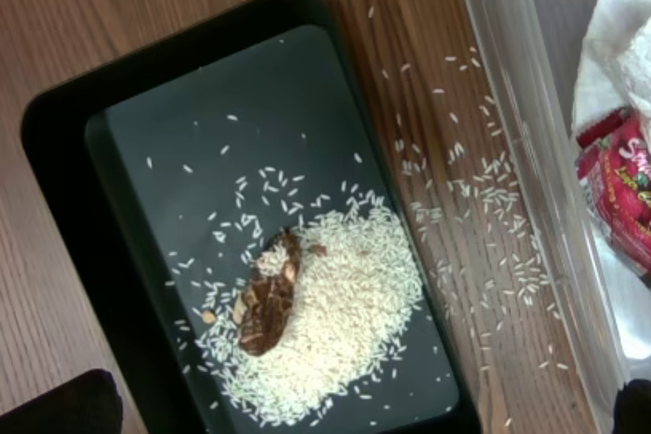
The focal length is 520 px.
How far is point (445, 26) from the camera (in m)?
0.288
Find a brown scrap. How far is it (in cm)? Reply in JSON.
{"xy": [270, 299], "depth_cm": 29.6}
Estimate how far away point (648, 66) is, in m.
0.242
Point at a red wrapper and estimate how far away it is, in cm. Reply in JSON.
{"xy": [648, 216], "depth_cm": 27.2}
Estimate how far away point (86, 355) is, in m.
0.343
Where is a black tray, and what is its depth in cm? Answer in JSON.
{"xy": [147, 138], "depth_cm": 31.3}
